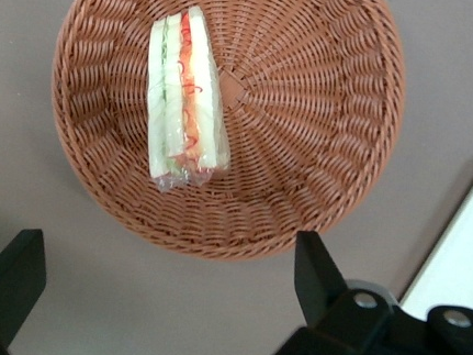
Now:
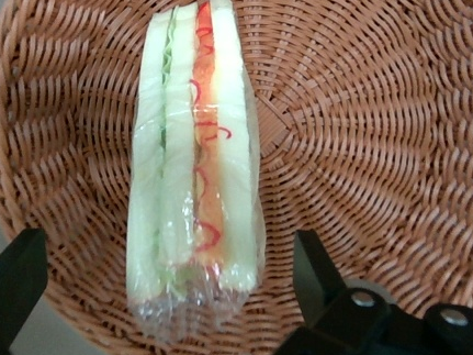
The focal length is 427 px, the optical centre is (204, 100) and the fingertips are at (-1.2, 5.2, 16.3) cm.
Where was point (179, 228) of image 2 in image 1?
[175, 139]
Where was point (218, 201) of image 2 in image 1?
[195, 124]
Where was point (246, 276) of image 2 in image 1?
[211, 160]
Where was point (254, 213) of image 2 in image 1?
[217, 132]
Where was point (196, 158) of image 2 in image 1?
[183, 104]
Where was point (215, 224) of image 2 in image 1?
[194, 136]
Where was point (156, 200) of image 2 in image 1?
[162, 127]
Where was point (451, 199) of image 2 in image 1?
[353, 127]
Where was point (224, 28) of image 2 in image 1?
[197, 28]
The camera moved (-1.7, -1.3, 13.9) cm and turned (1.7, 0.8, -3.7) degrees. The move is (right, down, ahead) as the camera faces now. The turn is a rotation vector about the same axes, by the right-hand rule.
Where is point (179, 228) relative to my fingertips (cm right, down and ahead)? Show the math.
In image 1: (175, 139)
Lens distortion: small
Corrected for the turn = (175, 139) rotated by (-1.7, -0.8, 3.7) degrees = (166, 150)
Shift in y = 150 − 228 = -78 px
Pixels from centre = 150 − 100 = 50 px
Depth = (focal length × move down − pixels from centre × move ahead) / shift = (427 × (-1.3) − 50 × 13.9) / (-78) = (-555.1 − 695) / (-78) = -1250.1 / (-78) = 16.0 cm
Right of the camera = (x − centre x) × depth / focal length = (179 − 204) × 16.0 / 427 = -0.9 cm
Down from the camera = (y − centre y) × depth / focal length = (228 − 100) × 16.0 / 427 = 4.8 cm
From the fingertips = (right, down, depth) − fingertips = (-0.9, 4.8, 16.0) − (-1.2, 5.2, 16.3) = (0.3, -0.4, -0.3) cm
Between the fingers? yes
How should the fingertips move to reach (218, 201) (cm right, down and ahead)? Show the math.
In image 1: (195, 124)
Lens distortion: small
Corrected for the turn = (195, 124) rotated by (-1.7, -0.8, 3.7) degrees = (187, 136)
Shift in y = 136 − 201 = -65 px
Pixels from centre = 136 − 100 = 36 px
Depth = (focal length × move down − pixels from centre × move ahead) / shift = (427 × (-1.3) − 36 × 13.9) / (-65) = (-555.1 − 500.4) / (-65) = -1055.5 / (-65) = 16.2 cm
Right of the camera = (x − centre x) × depth / focal length = (218 − 204) × 16.2 / 427 = 0.5 cm
Down from the camera = (y − centre y) × depth / focal length = (201 − 100) × 16.2 / 427 = 3.8 cm
From the fingertips = (right, down, depth) − fingertips = (0.5, 3.8, 16.2) − (-1.2, 5.2, 16.3) = (1.7, -1.4, -0.1) cm
Between the fingers? maybe
